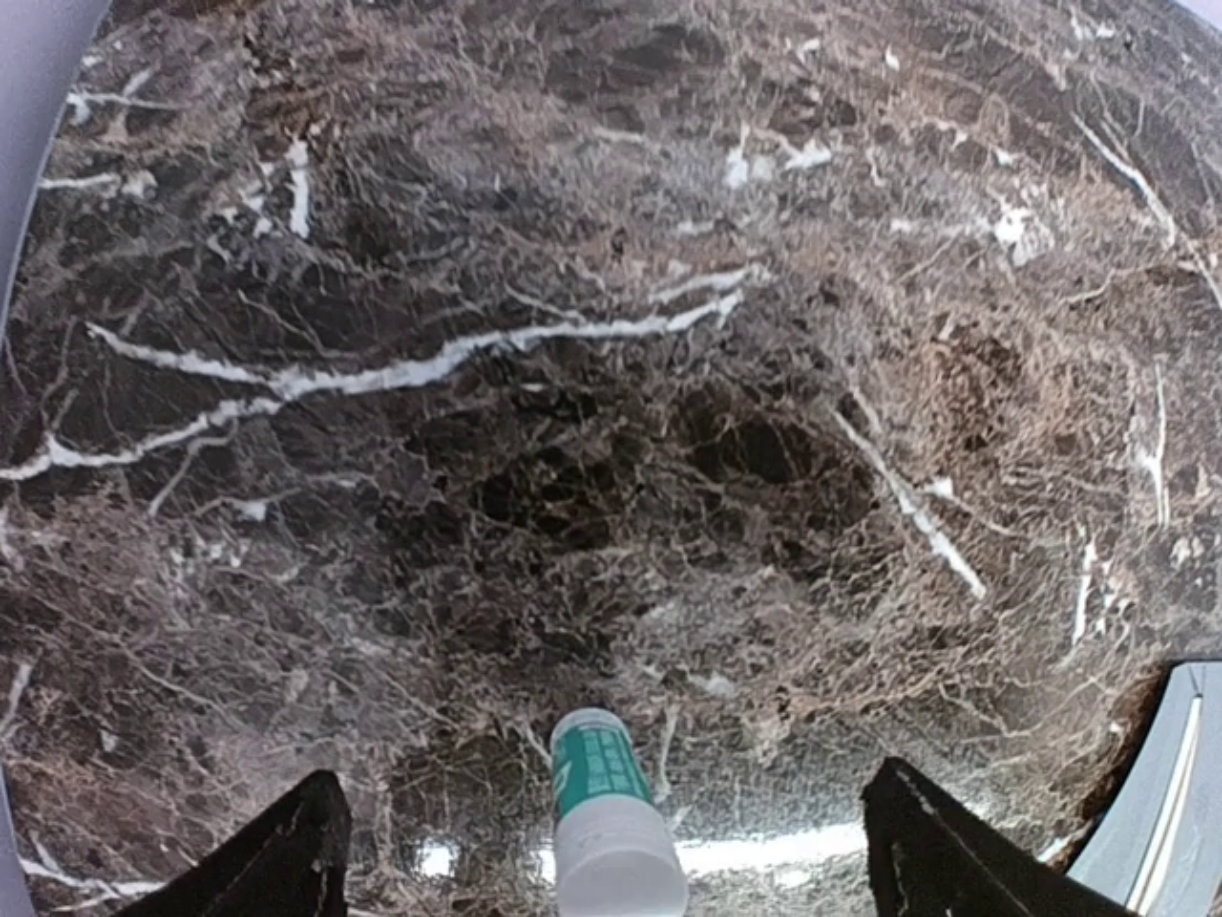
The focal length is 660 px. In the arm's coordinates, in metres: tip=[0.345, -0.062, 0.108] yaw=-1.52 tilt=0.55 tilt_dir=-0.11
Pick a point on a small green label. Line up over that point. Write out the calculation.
Small green label: pixel (596, 763)
Spot straight below the gripper: (578, 687)
Offset right in the picture ≈ 0.002 m
Offset up in the picture ≈ -0.009 m
Picture right, in the arm's axes = (cos(yaw), sin(yaw)) = (cos(-1.52), sin(-1.52)) = (0.051, -0.999)
Picture up, in the arm's axes = (-sin(yaw), cos(yaw)) = (0.999, 0.051)
Move = offset right × picture right + offset up × picture up = 0.002 × (0.051, -0.999) + (-0.009) × (0.999, 0.051) = (-0.009, -0.002) m
New position = tip + move = (0.345, -0.062) + (-0.009, -0.002) = (0.336, -0.064) m
Length of the move = √((-0.009)² + (-0.002)²) = 0.009 m
Lined up already (within 0.02 m)? 0.009 < 0.02, so yes
